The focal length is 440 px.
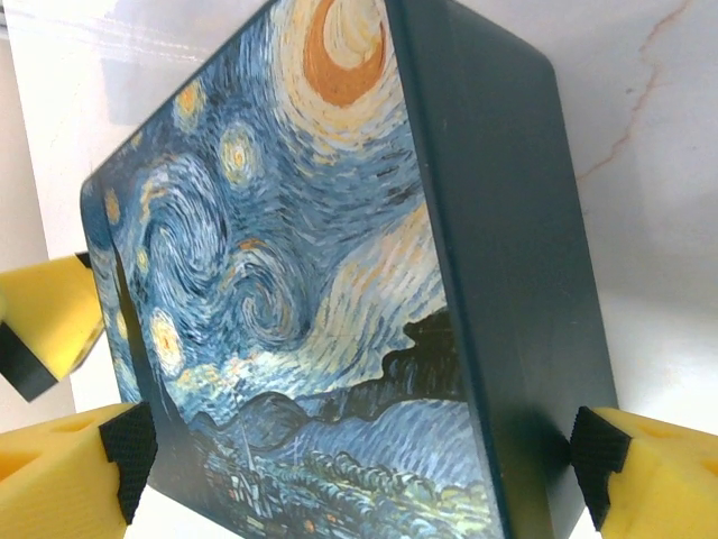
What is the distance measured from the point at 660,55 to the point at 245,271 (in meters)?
0.110

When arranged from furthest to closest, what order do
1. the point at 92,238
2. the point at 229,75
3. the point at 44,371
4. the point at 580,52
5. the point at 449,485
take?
the point at 44,371, the point at 92,238, the point at 580,52, the point at 229,75, the point at 449,485

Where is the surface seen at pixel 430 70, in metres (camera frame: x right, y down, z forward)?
(0.012, -0.030, 0.067)

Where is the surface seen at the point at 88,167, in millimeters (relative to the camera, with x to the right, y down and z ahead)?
(-239, -89, 390)

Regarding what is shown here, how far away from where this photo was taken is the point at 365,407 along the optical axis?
8.1 cm

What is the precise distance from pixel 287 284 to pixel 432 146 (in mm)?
42

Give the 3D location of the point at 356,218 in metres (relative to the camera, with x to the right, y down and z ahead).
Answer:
(0.000, -0.008, 0.075)

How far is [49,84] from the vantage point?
1.419 ft

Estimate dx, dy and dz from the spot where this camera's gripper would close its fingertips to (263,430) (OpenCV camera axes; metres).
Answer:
(-0.024, 0.005, 0.013)

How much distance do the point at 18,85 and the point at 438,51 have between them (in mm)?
633

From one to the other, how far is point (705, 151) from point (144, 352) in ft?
0.563

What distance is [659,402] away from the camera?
114 mm

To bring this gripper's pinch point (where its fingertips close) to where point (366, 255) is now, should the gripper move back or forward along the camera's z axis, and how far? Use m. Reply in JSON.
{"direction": "back", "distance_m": 0.019}

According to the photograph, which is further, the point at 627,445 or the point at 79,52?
the point at 79,52

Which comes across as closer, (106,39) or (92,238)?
(92,238)

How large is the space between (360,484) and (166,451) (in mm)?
97

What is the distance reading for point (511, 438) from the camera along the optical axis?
7.0 cm

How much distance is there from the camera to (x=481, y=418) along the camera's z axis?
66 mm

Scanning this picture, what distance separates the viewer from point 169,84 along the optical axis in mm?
266

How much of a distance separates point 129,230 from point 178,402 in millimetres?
58

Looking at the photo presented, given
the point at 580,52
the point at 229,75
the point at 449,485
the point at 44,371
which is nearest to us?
the point at 449,485

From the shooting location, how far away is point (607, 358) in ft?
0.383

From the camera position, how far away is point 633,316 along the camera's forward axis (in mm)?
115

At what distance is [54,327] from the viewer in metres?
0.194

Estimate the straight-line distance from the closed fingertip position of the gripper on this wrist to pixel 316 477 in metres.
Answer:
0.015

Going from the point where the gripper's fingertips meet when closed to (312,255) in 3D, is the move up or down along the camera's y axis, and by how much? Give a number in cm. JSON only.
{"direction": "up", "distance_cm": 3.6}

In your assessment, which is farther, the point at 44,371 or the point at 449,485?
the point at 44,371
